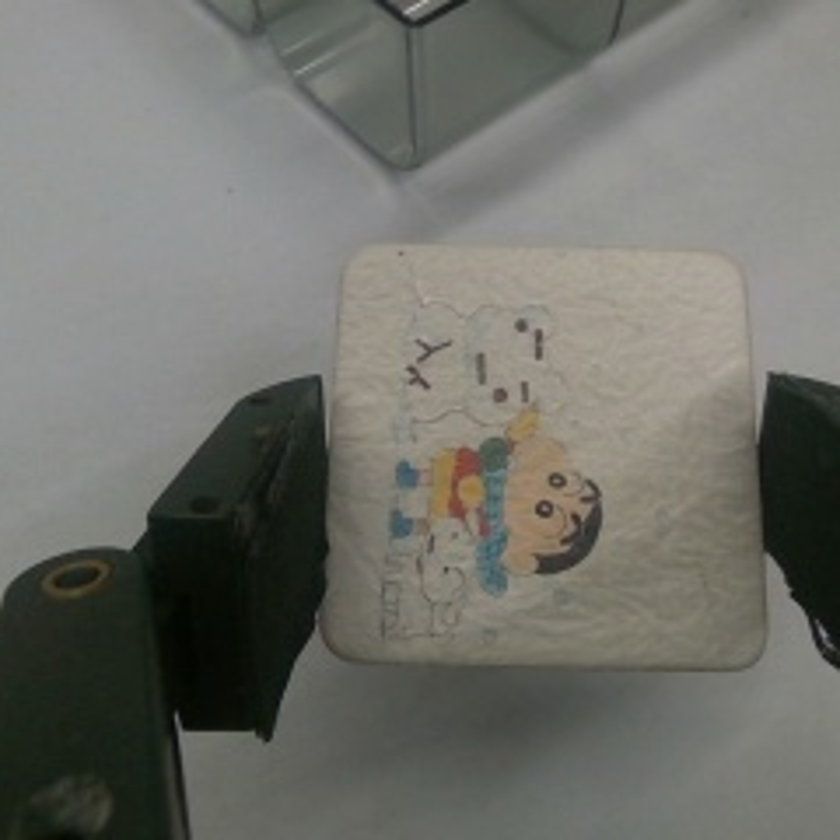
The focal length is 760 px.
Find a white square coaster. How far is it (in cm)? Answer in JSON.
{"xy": [544, 498], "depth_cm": 8.9}
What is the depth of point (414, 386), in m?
0.093
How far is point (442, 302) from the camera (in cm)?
9.6
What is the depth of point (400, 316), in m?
0.095
